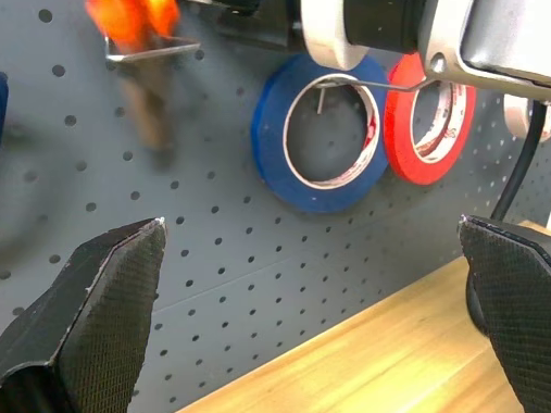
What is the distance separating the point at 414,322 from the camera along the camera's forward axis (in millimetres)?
401

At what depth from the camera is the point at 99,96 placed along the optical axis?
205 mm

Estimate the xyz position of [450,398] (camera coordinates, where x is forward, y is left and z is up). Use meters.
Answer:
(0.331, -0.135, -0.148)

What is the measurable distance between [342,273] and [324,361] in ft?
0.249

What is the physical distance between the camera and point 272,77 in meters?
0.254

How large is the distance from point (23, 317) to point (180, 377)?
0.276 meters

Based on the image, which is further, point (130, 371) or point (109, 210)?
point (109, 210)

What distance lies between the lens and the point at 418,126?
35.6cm

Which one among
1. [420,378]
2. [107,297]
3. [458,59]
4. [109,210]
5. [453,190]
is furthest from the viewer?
[453,190]

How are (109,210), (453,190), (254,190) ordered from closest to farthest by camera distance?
(109,210) < (254,190) < (453,190)

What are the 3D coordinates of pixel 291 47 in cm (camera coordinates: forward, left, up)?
(15.5, -0.6, 5.9)

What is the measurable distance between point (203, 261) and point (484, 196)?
0.336 meters

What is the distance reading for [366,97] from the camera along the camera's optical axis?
29.5 centimetres

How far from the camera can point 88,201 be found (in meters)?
0.223

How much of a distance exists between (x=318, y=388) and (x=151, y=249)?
0.933ft

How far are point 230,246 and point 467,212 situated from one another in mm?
291

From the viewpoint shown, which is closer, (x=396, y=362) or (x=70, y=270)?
(x=70, y=270)

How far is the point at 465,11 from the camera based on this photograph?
108mm

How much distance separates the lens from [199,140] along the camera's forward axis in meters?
0.247

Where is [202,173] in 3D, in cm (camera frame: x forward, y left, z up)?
(25.7, 4.4, 2.0)

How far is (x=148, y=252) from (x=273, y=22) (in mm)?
95

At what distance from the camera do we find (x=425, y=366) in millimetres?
356
